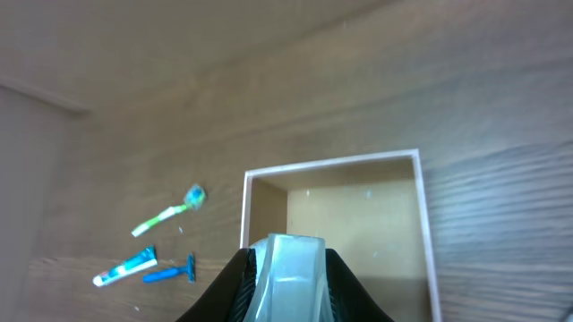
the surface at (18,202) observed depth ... 76.7 centimetres
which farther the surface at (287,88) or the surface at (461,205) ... The surface at (287,88)
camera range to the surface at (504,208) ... 31.1 centimetres
